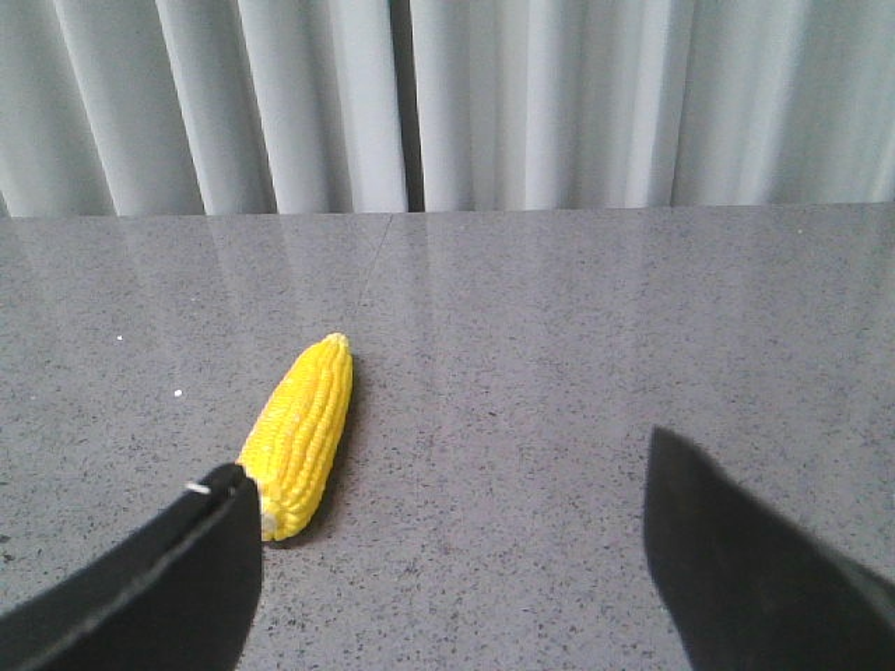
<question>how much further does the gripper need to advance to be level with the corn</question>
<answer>Approx. 22.5 cm</answer>
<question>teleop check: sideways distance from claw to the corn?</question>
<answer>Left 8.9 cm</answer>
